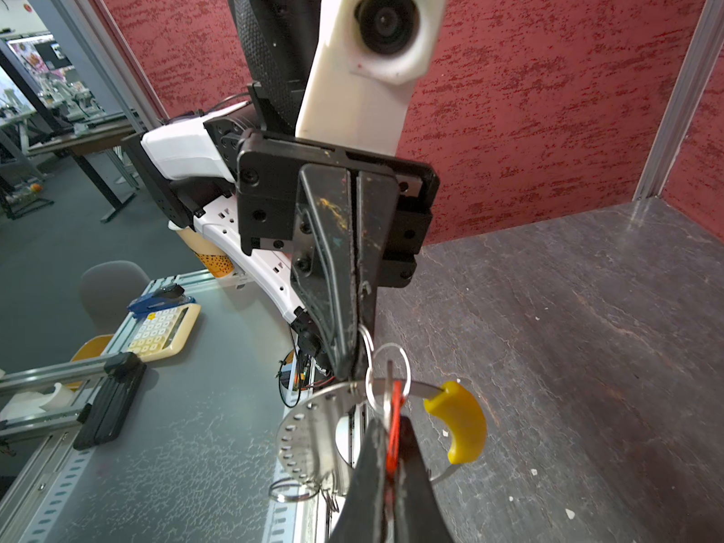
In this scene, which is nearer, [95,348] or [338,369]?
[338,369]

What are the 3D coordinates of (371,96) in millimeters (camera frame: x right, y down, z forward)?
(5, -72, 131)

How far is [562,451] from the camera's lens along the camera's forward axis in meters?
0.38

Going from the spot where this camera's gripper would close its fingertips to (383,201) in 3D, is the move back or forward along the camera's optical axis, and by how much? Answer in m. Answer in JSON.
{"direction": "forward", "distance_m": 0.037}

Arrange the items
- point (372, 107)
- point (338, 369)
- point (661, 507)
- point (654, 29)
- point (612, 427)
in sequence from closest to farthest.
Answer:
1. point (338, 369)
2. point (372, 107)
3. point (661, 507)
4. point (612, 427)
5. point (654, 29)

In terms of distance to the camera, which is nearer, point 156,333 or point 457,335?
point 457,335

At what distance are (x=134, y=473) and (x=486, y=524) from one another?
1.705ft

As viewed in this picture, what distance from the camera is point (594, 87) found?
56.5 centimetres

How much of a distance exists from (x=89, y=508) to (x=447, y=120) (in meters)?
0.85

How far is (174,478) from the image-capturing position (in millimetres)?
488

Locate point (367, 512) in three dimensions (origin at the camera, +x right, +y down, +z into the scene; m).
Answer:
(0.001, 0.046, 0.063)

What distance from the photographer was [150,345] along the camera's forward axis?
0.67 meters

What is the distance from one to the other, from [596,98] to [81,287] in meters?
1.45

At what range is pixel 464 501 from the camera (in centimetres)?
37.5

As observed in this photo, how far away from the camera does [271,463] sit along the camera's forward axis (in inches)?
18.35

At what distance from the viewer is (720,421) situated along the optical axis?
359 mm

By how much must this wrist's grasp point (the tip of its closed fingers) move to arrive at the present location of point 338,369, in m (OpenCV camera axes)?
(-0.013, -0.017, 0.011)

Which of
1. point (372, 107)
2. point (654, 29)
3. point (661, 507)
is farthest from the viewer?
point (654, 29)

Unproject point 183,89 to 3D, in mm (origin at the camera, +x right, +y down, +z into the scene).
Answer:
(-321, -311, 572)

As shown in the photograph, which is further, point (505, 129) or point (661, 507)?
point (505, 129)

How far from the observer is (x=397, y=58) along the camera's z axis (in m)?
0.10

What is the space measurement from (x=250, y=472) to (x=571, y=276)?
0.63m

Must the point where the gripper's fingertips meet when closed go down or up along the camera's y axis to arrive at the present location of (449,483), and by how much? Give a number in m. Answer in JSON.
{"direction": "down", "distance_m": 0.207}

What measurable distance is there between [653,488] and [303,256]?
47.5 centimetres

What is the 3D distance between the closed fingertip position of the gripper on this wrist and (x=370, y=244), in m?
0.06

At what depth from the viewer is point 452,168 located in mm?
666

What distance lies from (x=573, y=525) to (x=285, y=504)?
0.35m
